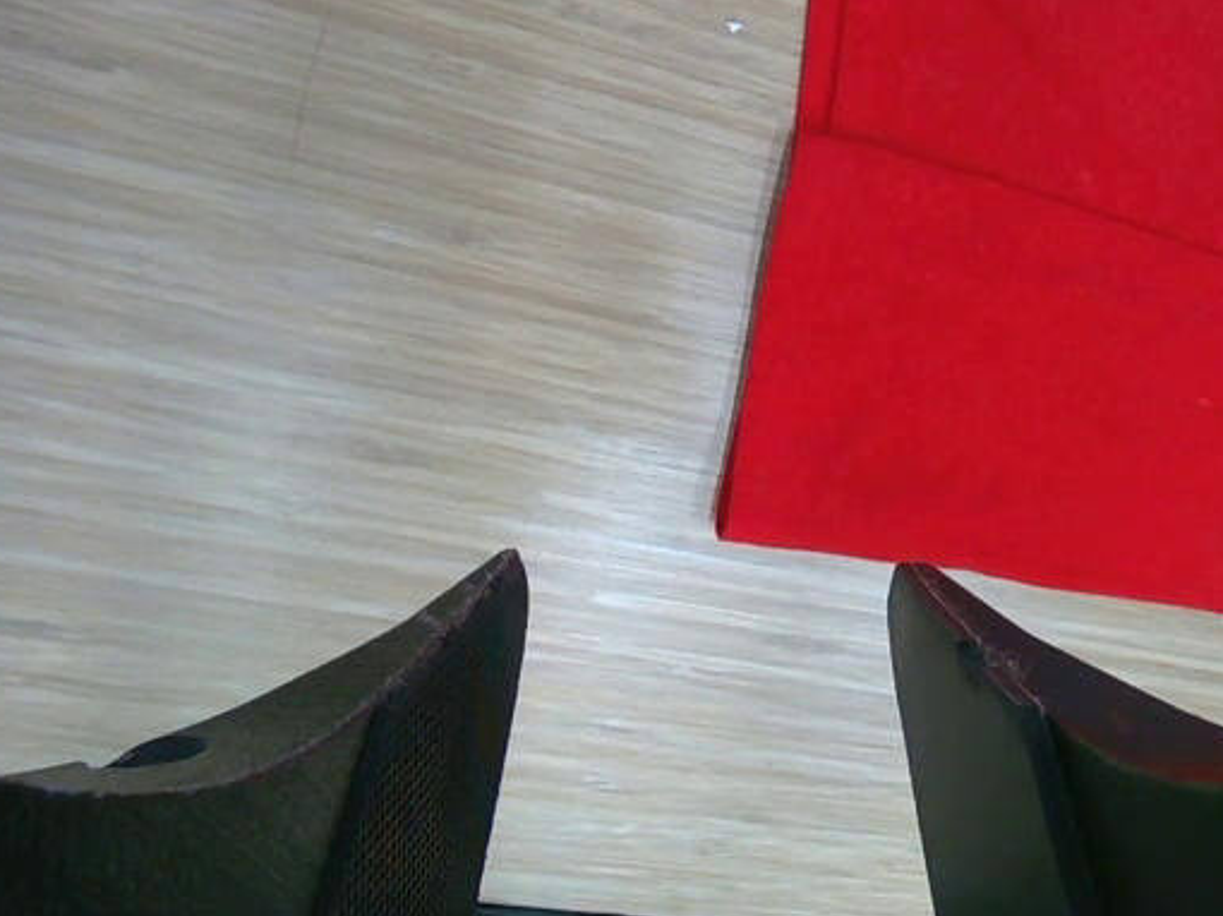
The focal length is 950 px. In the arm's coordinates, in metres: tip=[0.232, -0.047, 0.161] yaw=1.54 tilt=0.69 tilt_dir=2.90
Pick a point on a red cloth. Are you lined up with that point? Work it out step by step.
Red cloth: at (1130, 305)
Going straight down, the gripper lands at: (637, 424)
Gap right in the image ≈ 0.162 m
Gap up in the image ≈ 0.035 m
Image right, in the arm's axes = (cos(yaw), sin(yaw)) = (cos(1.54), sin(1.54)) = (0.031, 1.000)
Image up, in the arm's axes = (-sin(yaw), cos(yaw)) = (-1.000, 0.031)
Move = gap right × image right + gap up × image up = 0.162 × (0.031, 1.000) + 0.035 × (-1.000, 0.031) = (-0.030, 0.163) m
New position = tip + move = (0.232, -0.047) + (-0.030, 0.163) = (0.202, 0.116) m
Distance to move = √((-0.030)² + 0.163²) = 0.166 m
Lined up (within 0.02 m)? 0.166 ≥ 0.02, so no
